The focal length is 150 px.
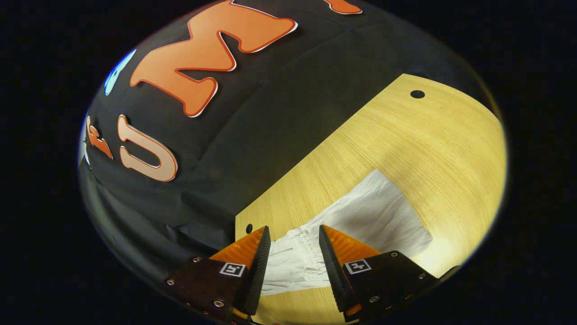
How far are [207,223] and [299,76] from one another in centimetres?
83.7

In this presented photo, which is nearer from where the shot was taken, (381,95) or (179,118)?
(179,118)

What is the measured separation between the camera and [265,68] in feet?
0.834

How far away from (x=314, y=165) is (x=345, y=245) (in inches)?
13.97

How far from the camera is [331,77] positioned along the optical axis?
30.9 centimetres

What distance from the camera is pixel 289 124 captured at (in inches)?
15.58

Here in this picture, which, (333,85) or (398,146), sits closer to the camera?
(398,146)

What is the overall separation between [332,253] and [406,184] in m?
0.222

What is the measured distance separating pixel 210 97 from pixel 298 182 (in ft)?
1.236

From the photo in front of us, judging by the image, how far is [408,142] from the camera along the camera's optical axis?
0.798 feet

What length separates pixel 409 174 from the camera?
0.208 metres

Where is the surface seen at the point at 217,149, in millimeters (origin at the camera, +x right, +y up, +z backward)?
(-214, 55, -389)

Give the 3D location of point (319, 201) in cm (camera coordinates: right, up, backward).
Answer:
(7.6, -10.0, -35.0)

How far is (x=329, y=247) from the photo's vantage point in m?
0.094

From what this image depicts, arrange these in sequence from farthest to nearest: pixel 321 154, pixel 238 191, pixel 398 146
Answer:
pixel 238 191 > pixel 321 154 > pixel 398 146

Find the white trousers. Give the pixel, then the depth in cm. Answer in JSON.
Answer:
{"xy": [360, 226], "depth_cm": 21.6}

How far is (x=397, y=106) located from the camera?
304mm

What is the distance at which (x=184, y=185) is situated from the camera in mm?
446
